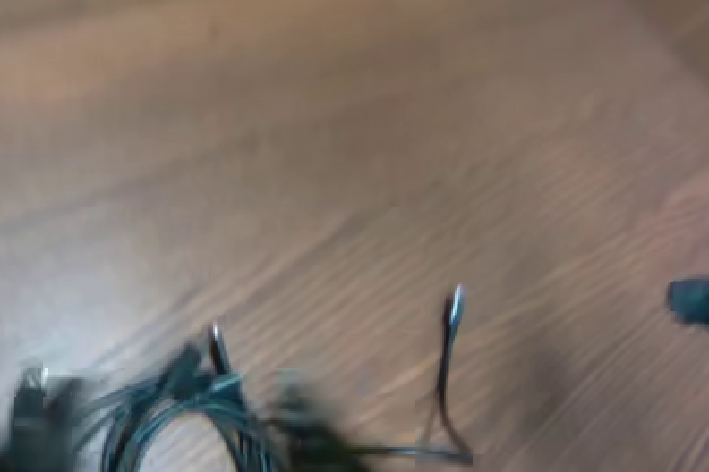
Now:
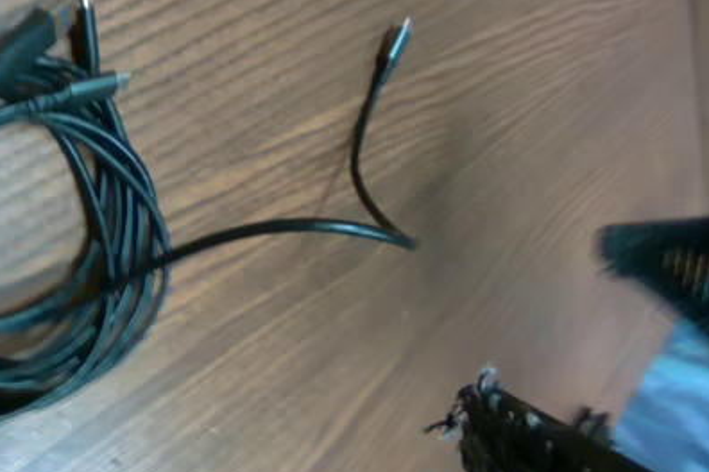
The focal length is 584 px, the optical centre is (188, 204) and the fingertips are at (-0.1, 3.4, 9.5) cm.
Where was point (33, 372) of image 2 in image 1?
out of view
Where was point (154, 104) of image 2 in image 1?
[273, 387]
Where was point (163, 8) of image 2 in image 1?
[267, 324]
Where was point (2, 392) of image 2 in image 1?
out of view
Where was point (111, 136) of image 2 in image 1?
[244, 414]
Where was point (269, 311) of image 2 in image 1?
out of view
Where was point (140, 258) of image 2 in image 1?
out of view
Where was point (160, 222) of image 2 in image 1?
[285, 471]
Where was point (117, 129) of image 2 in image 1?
[247, 409]
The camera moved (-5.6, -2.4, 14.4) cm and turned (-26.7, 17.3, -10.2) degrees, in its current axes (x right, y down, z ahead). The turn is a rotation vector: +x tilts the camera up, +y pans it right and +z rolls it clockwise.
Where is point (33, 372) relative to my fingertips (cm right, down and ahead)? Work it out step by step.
In image 1: out of view, so can't triangulate
Depth by eye: about 21.6 cm
Right of the camera = (x - centre x) * depth / focal length = (33 - 188) * 21.6 / 584 = -5.7 cm
Down from the camera = (y - centre y) * depth / focal length = (372 - 204) * 21.6 / 584 = 6.2 cm
Offset = (right, down, depth) - fingertips = (-5.7, 6.2, 21.6) - (-0.1, 3.4, 9.5) = (-5.6, 2.8, 12.1) cm
Between the fingers? no
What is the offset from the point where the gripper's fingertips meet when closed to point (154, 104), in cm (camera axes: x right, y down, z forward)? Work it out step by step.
In image 1: (273, 387)
Lens distortion: small
Corrected for the turn = (273, 387) rotated by (26.7, -17.3, 10.2) degrees = (85, 104)
Shift in x = 85 - 154 = -69 px
Pixels from centre = 85 - 188 = -103 px
Depth = (focal length * move right - pixels from centre * move ahead) / shift = (584 * (-5.6) - (-103) * 14.4) / (-69) = (-3270.4 - (-1483.2)) / (-69) = -1787.2 / (-69) = 25.9 cm
Right of the camera = (x - centre x) * depth / focal length = (154 - 188) * 25.9 / 584 = -1.5 cm
Down from the camera = (y - centre y) * depth / focal length = (104 - 204) * 25.9 / 584 = -4.4 cm
Offset = (right, down, depth) - fingertips = (-1.5, -4.4, 25.9) - (-0.1, 3.4, 9.5) = (-1.4, -7.8, 16.4) cm
Between the fingers? no
